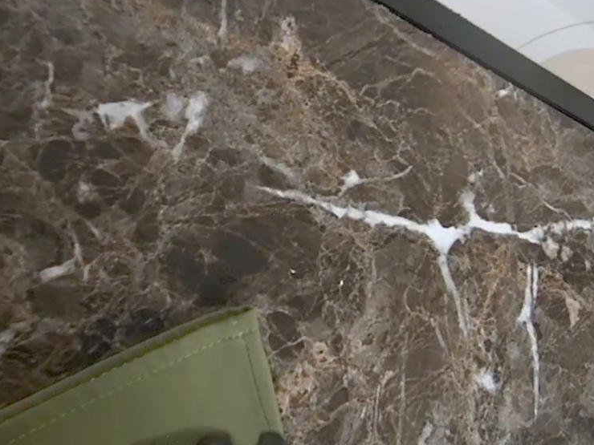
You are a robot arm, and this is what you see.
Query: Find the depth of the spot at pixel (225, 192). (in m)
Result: 0.204 metres
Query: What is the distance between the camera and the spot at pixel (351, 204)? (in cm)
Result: 23.9 centimetres
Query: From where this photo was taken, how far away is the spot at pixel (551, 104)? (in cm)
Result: 34.3 centimetres
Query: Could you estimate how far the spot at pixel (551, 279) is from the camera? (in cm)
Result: 31.5 centimetres
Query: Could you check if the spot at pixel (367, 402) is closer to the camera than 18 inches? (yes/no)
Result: yes
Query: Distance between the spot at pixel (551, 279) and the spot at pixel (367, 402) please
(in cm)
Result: 14.1 centimetres
